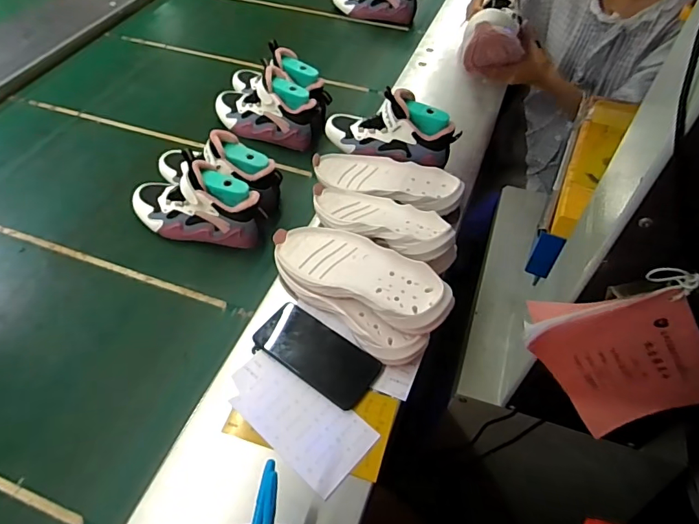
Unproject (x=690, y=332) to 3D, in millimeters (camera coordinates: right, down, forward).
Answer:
(279, 58, 365)

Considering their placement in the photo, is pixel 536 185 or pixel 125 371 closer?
pixel 125 371

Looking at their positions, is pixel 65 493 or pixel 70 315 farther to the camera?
pixel 70 315

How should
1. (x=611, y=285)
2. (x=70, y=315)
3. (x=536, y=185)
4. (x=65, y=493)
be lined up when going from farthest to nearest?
(x=536, y=185) → (x=70, y=315) → (x=65, y=493) → (x=611, y=285)

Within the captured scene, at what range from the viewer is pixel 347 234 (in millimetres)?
670

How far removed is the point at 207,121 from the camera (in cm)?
101.3

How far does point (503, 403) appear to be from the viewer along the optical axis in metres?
0.60

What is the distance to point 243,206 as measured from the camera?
2.298ft

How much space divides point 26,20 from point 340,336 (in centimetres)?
115.5

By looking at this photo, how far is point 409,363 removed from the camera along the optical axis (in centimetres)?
58.1

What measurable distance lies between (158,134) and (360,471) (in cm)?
78.6

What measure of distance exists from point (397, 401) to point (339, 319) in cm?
13.6

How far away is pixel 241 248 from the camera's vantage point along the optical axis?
0.75m

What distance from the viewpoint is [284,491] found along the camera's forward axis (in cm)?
50.3

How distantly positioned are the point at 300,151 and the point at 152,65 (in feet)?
1.61

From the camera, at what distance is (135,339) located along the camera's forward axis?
0.66 m

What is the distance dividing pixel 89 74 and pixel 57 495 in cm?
91.9

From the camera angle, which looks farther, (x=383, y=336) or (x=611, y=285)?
(x=383, y=336)

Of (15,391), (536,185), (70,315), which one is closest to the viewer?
(15,391)

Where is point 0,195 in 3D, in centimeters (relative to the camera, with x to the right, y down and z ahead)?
(-63.1, -12.0, 85.8)

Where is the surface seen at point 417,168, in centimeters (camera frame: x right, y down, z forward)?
(11.6, -15.9, 78.9)

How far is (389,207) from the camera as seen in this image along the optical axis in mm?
714

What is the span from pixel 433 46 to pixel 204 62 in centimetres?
54.7
